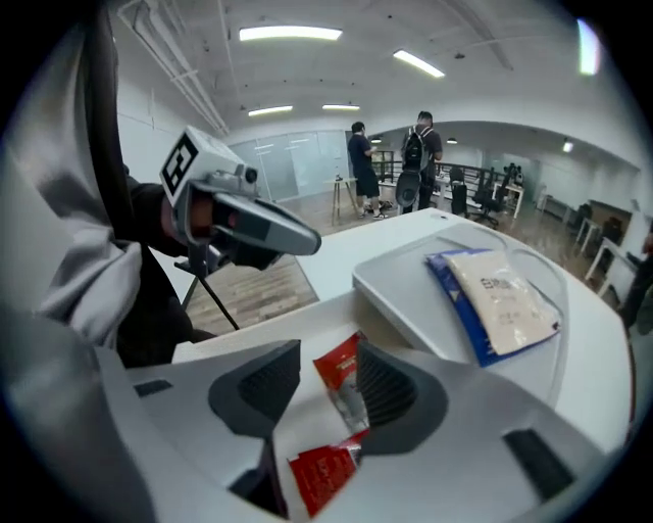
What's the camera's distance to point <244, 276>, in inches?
65.7 inches

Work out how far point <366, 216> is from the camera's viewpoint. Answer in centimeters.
277.8 centimeters

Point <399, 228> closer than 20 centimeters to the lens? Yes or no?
no

